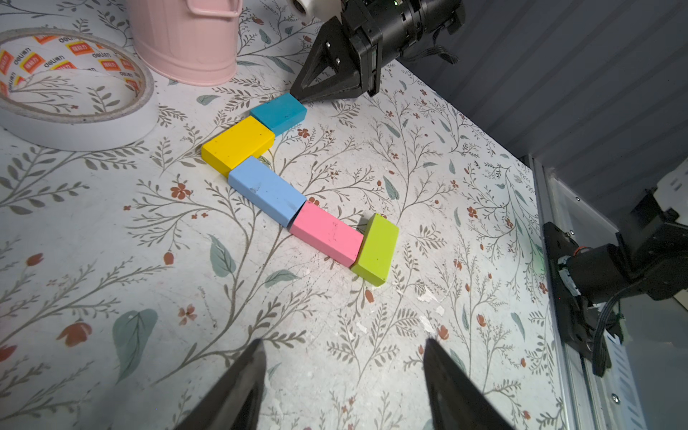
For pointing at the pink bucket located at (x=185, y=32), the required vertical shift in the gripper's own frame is up.
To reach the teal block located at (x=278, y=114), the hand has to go left.
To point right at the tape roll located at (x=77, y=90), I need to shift 21 centimeters to the left and 8 centimeters up.
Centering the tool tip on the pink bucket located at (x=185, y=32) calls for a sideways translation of 13 centimeters to the left.
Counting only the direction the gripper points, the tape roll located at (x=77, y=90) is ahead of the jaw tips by 15 centimeters.
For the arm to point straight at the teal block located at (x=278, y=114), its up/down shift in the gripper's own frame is 6 centimeters up.
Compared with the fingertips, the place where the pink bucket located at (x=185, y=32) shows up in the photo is higher.
